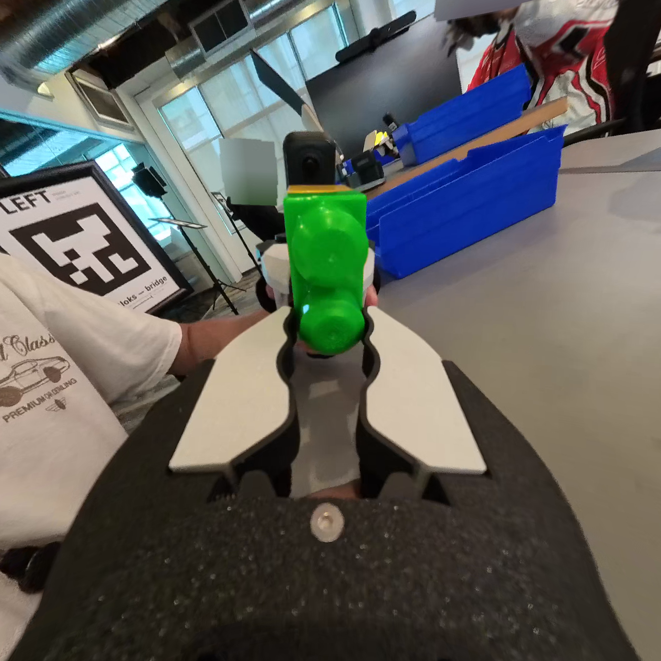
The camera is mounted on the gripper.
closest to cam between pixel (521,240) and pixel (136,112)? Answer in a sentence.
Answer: In the depth comparison of pixel (521,240) and pixel (136,112), the closer one is pixel (521,240).
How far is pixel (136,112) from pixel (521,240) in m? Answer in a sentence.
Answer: Pixel (521,240) lies at a distance from pixel (136,112) of about 5.54 m.
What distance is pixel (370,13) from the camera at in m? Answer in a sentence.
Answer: The picture puts pixel (370,13) at a depth of 3.61 m.
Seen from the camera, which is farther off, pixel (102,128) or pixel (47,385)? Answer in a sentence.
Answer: Ranking pixel (102,128) and pixel (47,385) by depth, the farther comes out as pixel (102,128).
